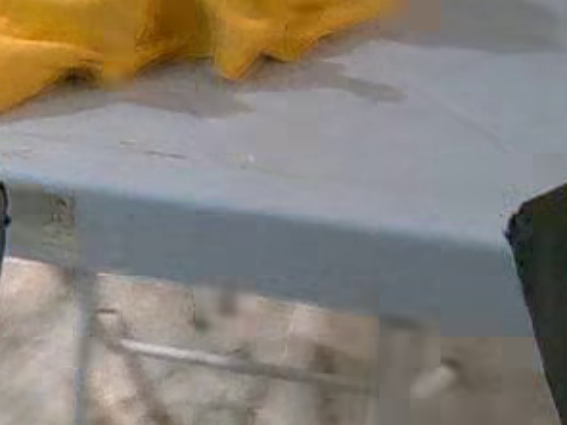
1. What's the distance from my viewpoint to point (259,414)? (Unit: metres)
1.150
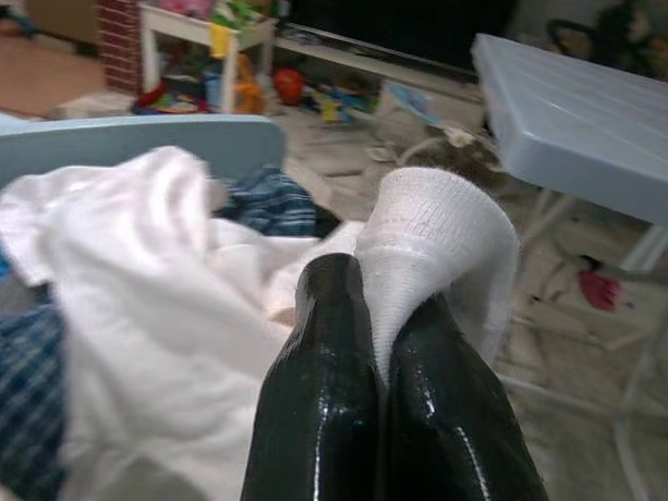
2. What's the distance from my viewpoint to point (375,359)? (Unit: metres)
0.064
